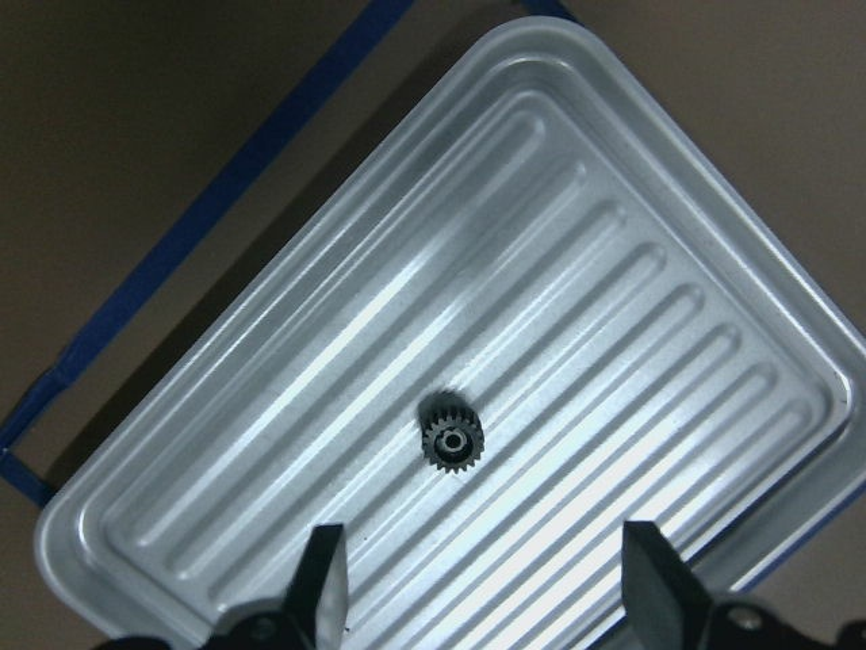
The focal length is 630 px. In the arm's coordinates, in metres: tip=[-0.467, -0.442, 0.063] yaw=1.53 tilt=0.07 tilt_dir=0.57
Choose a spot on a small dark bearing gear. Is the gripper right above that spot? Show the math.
Small dark bearing gear: at (449, 442)
Spot straight below the gripper: (463, 463)
Error right in the image: about -0.004 m
Error up in the image: about 0.006 m
Image right, in the arm's axes = (cos(yaw), sin(yaw)) = (cos(1.53), sin(1.53)) = (0.041, 0.999)
Image up, in the arm's axes = (-sin(yaw), cos(yaw)) = (-0.999, 0.041)
Move = error right * image right + error up * image up = -0.004 * (0.041, 0.999) + 0.006 * (-0.999, 0.041) = (-0.006, -0.004) m
New position = tip + move = (-0.467, -0.442) + (-0.006, -0.004) = (-0.473, -0.446) m
Distance to move = sqrt((-0.006)^2 + (-0.004)^2) = 0.007 m
Lined up (within 0.02 m)? 0.007 < 0.02, so yes
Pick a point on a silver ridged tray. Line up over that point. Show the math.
Silver ridged tray: at (635, 205)
Spot straight below the gripper: (463, 463)
Error right in the image: about 0.061 m
Error up in the image: about 0.087 m
Image right, in the arm's axes = (cos(yaw), sin(yaw)) = (cos(1.53), sin(1.53)) = (0.041, 0.999)
Image up, in the arm's axes = (-sin(yaw), cos(yaw)) = (-0.999, 0.041)
Move = error right * image right + error up * image up = 0.061 * (0.041, 0.999) + 0.087 * (-0.999, 0.041) = (-0.084, 0.065) m
New position = tip + move = (-0.467, -0.442) + (-0.084, 0.065) = (-0.551, -0.377) m
Distance to move = sqrt((-0.084)^2 + 0.065^2) = 0.106 m
Already lined up (within 0.02 m)? 0.106 >= 0.02, so no
